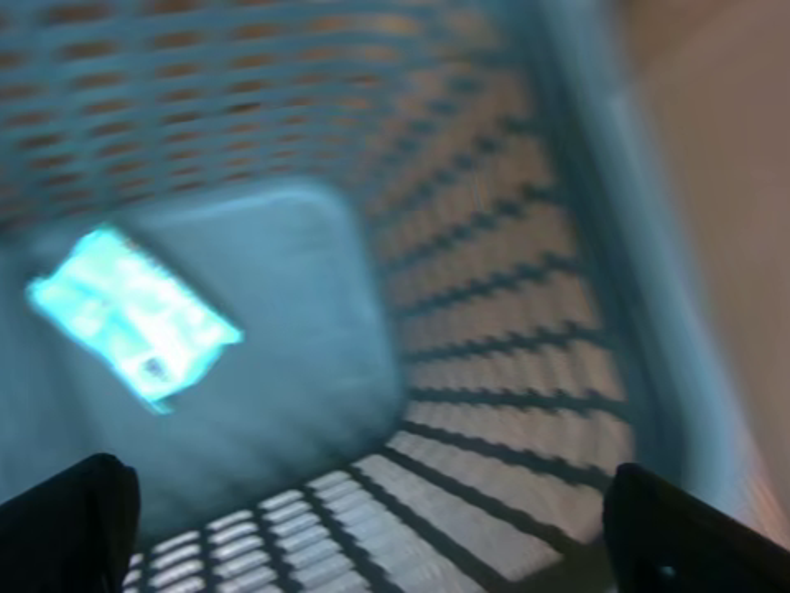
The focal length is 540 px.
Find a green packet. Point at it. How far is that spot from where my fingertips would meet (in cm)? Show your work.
Where the fingertips would meet: pixel (362, 486), depth ≈ 9.5 cm
Green packet: pixel (114, 298), depth ≈ 35.1 cm
Forward = object depth − fingertip depth = 35.1 − 9.5 = 25.6 cm
Right of the fingertips ≈ -16.6 cm
Down from the fingertips ≈ -3.3 cm
Total distance = √(forward² + right² + down²) = √(25.6² + (-16.6)² + (-3.3)²) = 30.7 cm
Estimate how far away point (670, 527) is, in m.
0.08
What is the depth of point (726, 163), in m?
0.54
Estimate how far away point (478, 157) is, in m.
0.30
